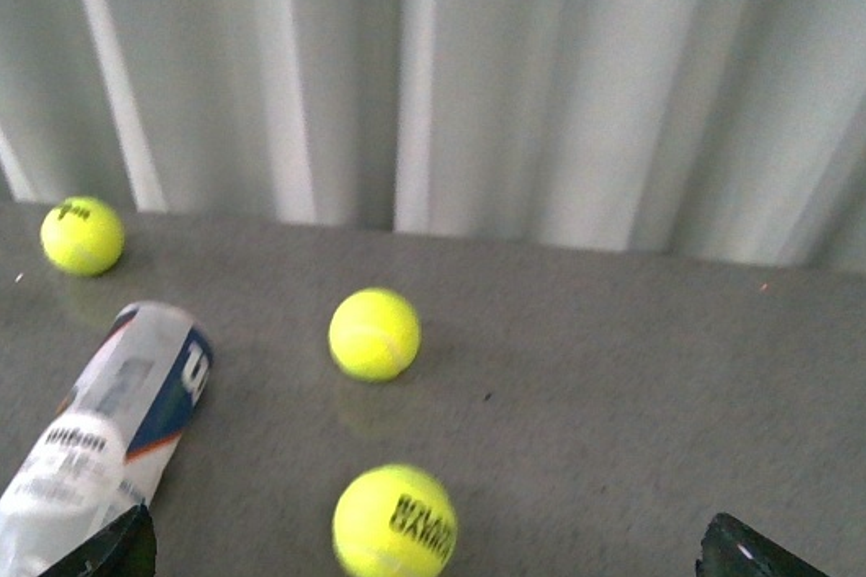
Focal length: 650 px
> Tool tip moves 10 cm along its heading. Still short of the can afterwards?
Yes.
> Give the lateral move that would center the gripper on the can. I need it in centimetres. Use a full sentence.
The side-to-side move that centers the gripper on the can is 16.1 cm left.
